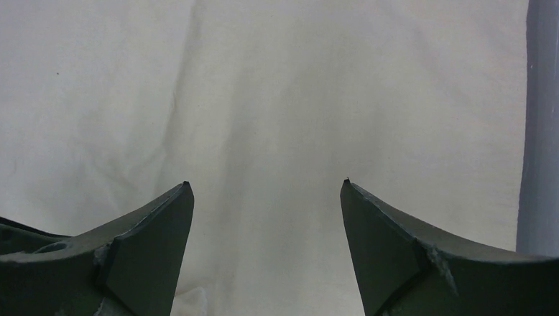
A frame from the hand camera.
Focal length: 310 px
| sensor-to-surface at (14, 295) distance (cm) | 5 |
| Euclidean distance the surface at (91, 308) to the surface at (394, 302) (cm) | 8 |
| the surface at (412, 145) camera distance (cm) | 28 |
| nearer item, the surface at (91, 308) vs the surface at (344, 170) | surface at (91, 308) |
